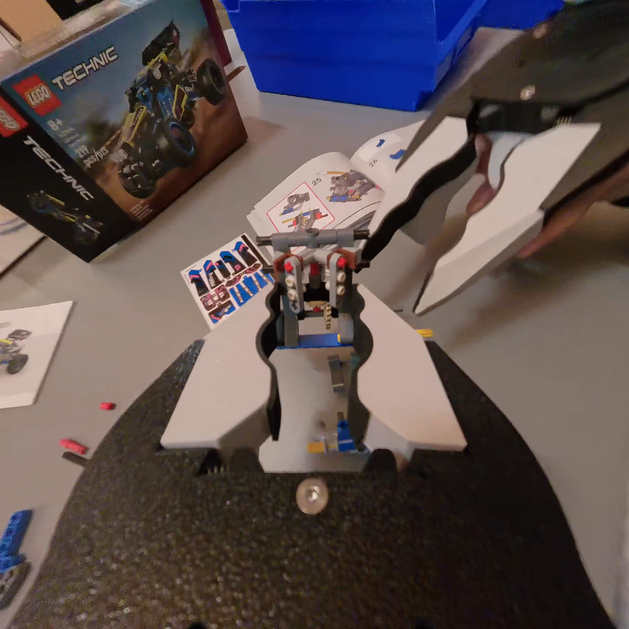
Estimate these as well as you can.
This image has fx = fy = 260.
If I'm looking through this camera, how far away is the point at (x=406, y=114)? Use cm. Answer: 34.1 cm
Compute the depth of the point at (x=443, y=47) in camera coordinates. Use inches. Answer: 12.0 in
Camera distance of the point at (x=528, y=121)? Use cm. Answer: 13.3 cm
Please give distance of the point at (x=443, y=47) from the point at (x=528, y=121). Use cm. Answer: 27.6 cm
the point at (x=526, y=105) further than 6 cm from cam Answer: Yes
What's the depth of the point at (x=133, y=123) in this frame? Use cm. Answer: 26.0 cm
